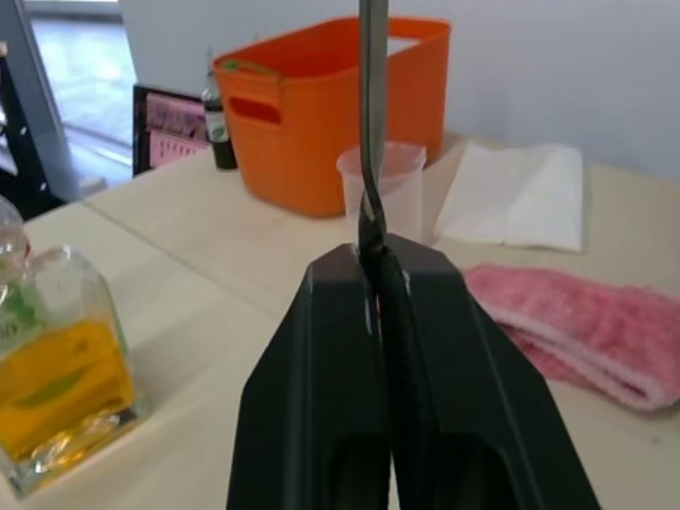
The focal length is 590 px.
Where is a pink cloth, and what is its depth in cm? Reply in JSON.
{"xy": [631, 344], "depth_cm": 35.2}
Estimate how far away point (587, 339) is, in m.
0.360
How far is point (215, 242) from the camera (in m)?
0.575
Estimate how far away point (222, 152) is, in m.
0.711
